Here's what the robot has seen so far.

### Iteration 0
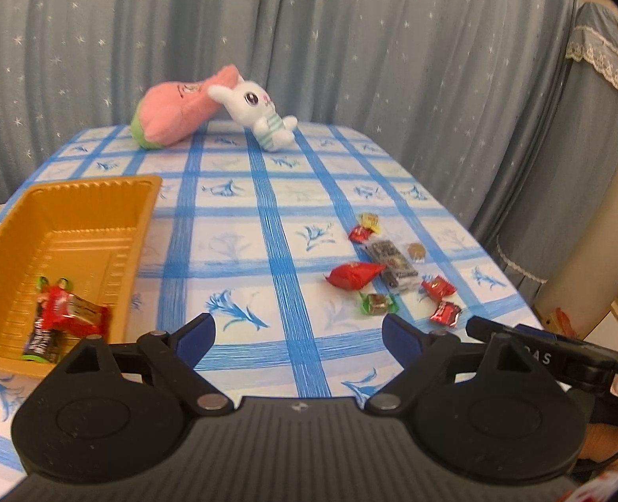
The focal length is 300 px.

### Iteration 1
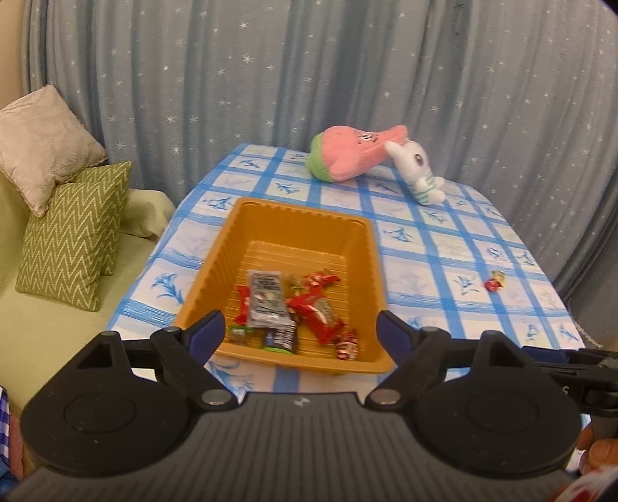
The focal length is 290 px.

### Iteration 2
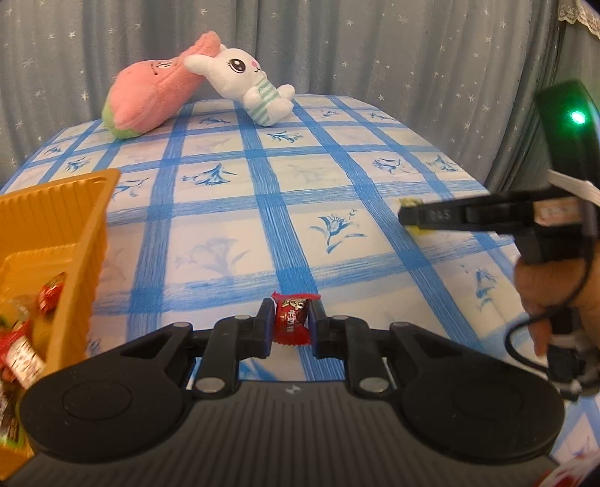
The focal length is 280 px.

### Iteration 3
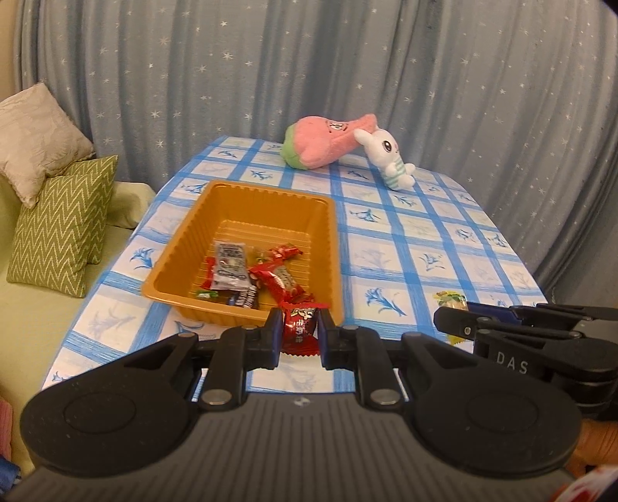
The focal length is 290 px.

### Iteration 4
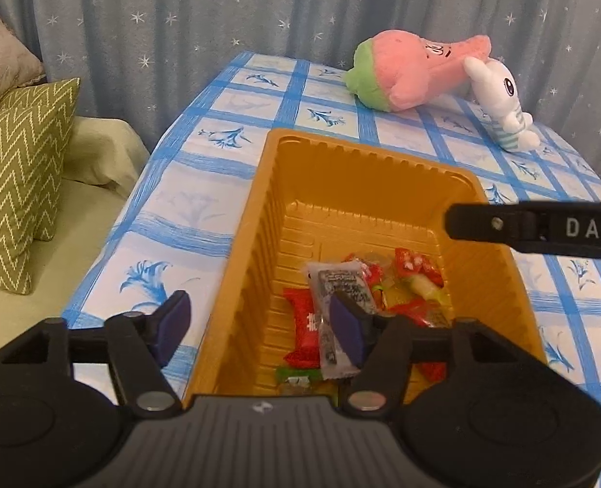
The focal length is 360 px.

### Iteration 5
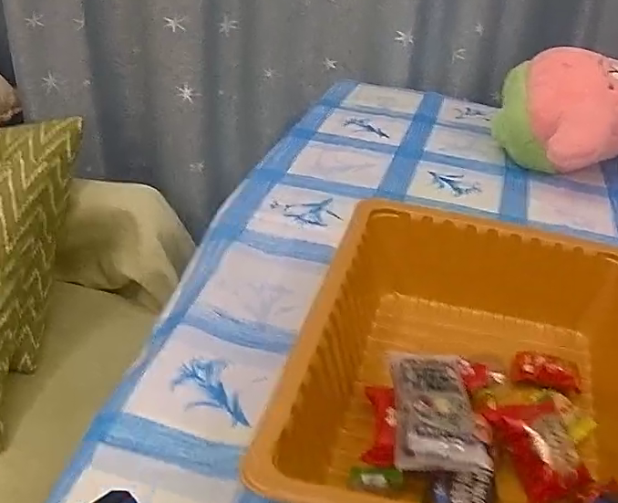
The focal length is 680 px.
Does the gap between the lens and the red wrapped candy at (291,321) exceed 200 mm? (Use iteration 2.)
nope
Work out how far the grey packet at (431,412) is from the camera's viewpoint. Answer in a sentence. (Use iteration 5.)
Looking through the camera, the grey packet at (431,412) is about 346 mm away.
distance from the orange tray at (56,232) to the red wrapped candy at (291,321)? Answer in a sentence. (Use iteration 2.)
The vector from the orange tray at (56,232) to the red wrapped candy at (291,321) has a length of 260 mm.
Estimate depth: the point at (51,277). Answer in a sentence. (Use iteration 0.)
The camera sees the point at (51,277) at a depth of 249 mm.
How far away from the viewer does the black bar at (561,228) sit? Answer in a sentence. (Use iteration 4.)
The camera is separated from the black bar at (561,228) by 123 mm.
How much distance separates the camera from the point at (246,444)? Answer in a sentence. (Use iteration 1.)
Measured from the camera, the point at (246,444) is 45 mm away.
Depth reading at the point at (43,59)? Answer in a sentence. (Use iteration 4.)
The distance between the camera and the point at (43,59) comes out to 689 mm.
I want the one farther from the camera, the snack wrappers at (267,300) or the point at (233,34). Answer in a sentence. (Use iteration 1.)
Comparing how far the snack wrappers at (267,300) and the point at (233,34) are from the camera, the farther is the point at (233,34).
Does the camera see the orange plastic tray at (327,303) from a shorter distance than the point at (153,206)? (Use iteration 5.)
yep
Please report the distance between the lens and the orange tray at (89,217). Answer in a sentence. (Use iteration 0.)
The camera depth at the orange tray at (89,217) is 311 mm.
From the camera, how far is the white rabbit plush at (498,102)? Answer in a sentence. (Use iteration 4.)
The estimated depth of the white rabbit plush at (498,102) from the camera is 473 mm.
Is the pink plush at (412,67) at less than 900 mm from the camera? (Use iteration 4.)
yep
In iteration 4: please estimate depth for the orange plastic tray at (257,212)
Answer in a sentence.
From where the picture was taken, the orange plastic tray at (257,212) is about 242 mm away.
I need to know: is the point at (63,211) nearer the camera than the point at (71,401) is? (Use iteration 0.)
nope
